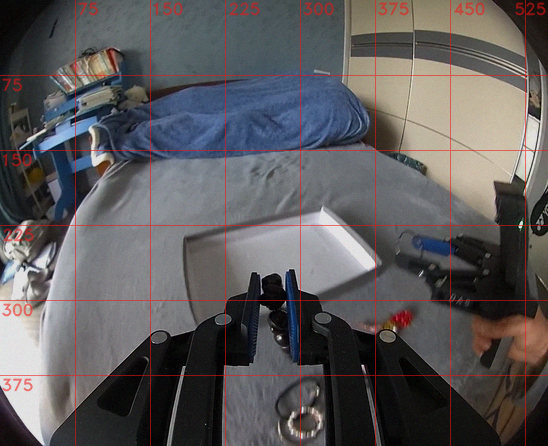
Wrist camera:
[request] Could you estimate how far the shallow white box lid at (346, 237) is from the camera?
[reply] Somewhere near 0.389 m.
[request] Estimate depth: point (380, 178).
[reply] The depth is 0.683 m.
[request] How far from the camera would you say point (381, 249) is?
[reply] Maybe 0.385 m.
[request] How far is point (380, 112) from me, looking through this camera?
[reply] Around 1.391 m.
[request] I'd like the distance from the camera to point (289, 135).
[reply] Looks like 0.906 m.
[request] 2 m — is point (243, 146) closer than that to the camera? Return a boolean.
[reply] True
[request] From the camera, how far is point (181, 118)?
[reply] The camera is 0.820 m from point (181, 118).
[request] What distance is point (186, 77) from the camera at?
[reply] About 1.198 m from the camera.
